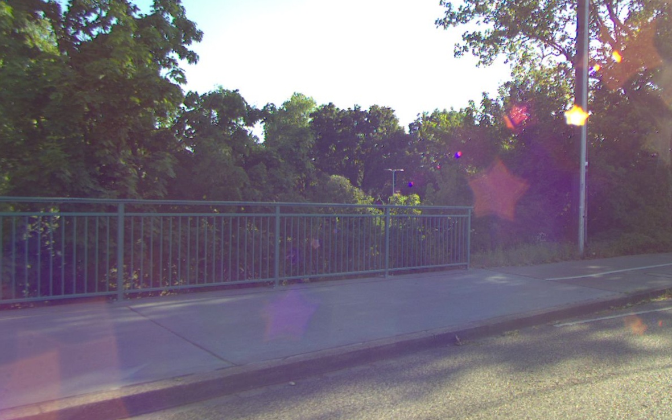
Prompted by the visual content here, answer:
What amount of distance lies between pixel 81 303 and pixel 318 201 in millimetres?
5457

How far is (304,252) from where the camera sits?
11.5 m

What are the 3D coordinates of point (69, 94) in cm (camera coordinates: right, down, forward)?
(-367, -154, 793)

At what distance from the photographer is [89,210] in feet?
26.3

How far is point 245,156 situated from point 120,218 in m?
5.61

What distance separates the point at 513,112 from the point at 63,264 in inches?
579

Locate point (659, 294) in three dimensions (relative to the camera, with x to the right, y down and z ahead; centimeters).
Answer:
(601, 151, 1027)

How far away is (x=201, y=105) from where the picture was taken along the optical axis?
434 inches

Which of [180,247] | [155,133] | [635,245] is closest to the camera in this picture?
[180,247]

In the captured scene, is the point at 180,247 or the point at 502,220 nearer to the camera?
the point at 180,247

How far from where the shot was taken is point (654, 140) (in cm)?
1936

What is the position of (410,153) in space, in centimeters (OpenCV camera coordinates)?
(738, -536, 5551)

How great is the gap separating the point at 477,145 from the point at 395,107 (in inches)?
1990

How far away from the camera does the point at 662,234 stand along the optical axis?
60.6 feet

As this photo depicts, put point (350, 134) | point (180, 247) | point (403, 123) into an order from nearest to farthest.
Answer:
point (180, 247) → point (403, 123) → point (350, 134)

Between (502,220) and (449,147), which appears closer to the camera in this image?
(502,220)

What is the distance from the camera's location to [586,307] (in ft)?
28.2

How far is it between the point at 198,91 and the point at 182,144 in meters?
1.10

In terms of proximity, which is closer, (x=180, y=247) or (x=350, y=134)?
(x=180, y=247)

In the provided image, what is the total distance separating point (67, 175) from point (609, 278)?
10.0 meters

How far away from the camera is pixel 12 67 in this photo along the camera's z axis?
7.87 metres

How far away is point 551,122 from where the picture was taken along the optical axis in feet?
57.9

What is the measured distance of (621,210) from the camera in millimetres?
19005
